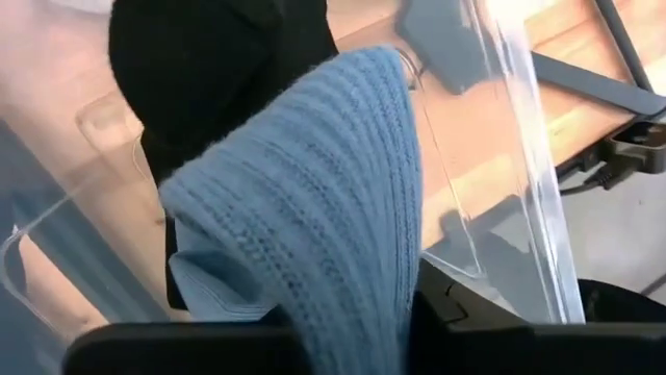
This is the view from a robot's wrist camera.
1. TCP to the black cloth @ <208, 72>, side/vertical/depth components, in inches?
2.0 in to the left; 2.1 in up; 0.6 in forward
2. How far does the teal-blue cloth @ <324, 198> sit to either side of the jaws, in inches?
0.5 in to the left
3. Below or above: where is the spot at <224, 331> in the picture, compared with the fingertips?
below
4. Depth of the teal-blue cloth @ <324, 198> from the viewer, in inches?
2.5 in
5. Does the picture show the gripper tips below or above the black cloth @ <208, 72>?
below
